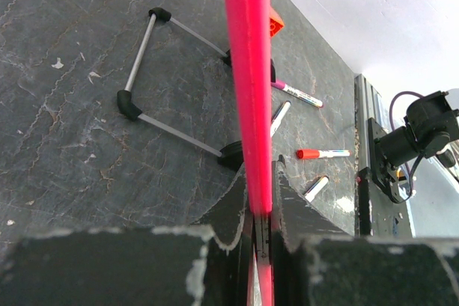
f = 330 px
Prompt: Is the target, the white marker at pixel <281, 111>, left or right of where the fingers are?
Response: right

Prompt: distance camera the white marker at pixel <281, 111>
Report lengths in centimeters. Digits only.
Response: 42.2

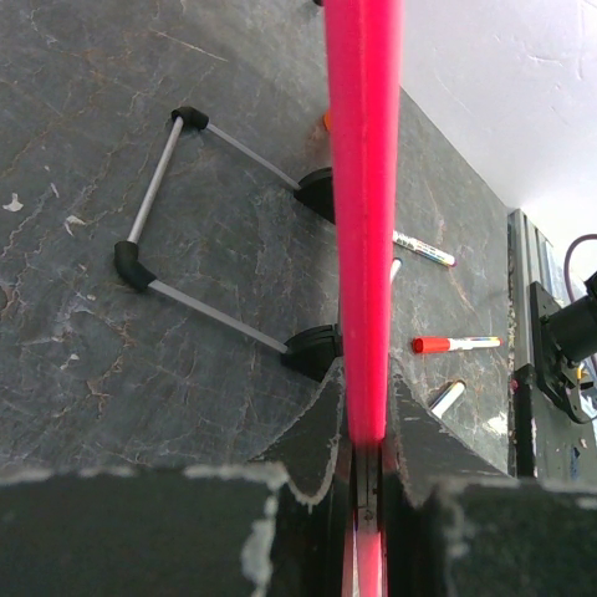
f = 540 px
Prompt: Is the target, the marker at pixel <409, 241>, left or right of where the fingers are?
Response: right

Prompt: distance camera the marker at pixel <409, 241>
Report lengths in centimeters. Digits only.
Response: 49.3

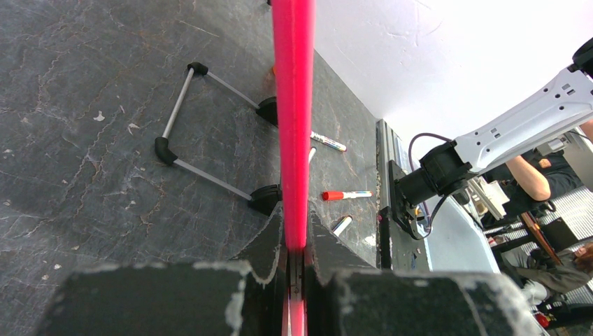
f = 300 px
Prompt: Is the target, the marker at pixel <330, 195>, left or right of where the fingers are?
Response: right

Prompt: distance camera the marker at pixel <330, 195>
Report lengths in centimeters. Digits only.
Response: 41.7

